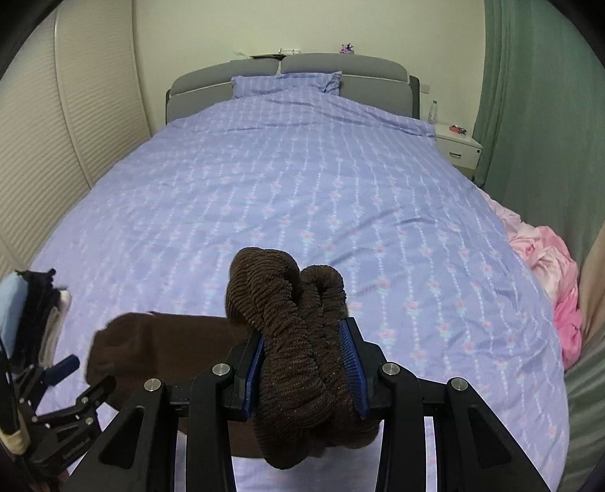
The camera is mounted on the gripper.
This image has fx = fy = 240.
depth to the spot at pixel <443, 419> - 4.9 centimetres
the spot at pixel <301, 407> distance from the spot at pixel <216, 90> - 175.1 centimetres
the spot at pixel <409, 434> observed depth - 4.2 centimetres
farther from camera (the spot at pixel <432, 221> vs the spot at pixel <222, 369>) - the spot at pixel <432, 221>
the spot at pixel <301, 407> depth from viewpoint - 6.8 centimetres
distance from camera to the spot at pixel <390, 266> - 40.5 centimetres
range to the spot at pixel <216, 90> - 128.6 centimetres
